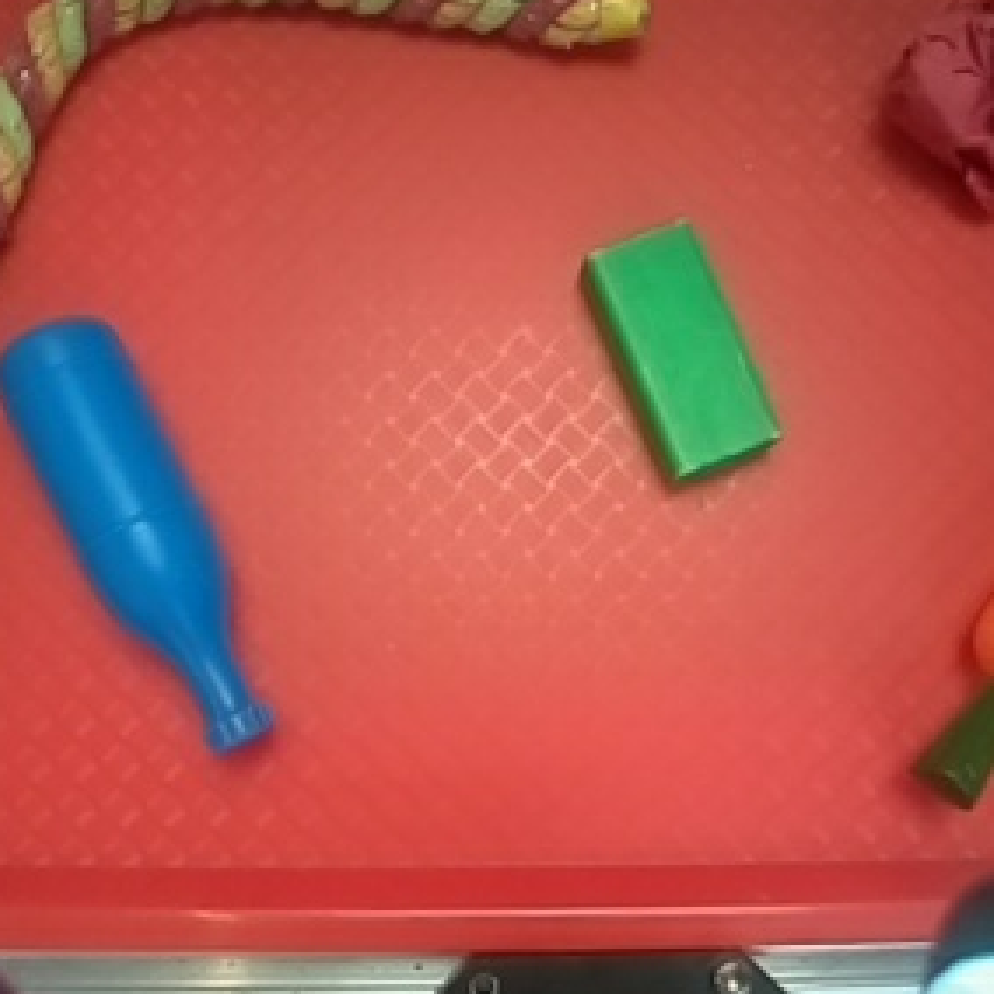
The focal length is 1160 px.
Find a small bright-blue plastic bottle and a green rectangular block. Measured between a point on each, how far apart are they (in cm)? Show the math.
Small bright-blue plastic bottle: pixel (134, 516), depth ≈ 26.5 cm
Green rectangular block: pixel (677, 355), depth ≈ 28.5 cm
Difference across the image ≈ 13.5 cm
Depth difference = 28.5 - 26.5 = 2.0 cm
Straight-line distance = √(difference across the image² + depth difference²) = √(13.5² + 2.0²) = 13.6 cm
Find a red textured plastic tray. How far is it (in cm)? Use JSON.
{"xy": [502, 869], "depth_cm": 29.0}
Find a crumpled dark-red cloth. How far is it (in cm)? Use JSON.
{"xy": [992, 82], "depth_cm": 28.0}
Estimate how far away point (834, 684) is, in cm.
29.5
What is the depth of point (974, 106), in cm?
28.1
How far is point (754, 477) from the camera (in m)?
0.299
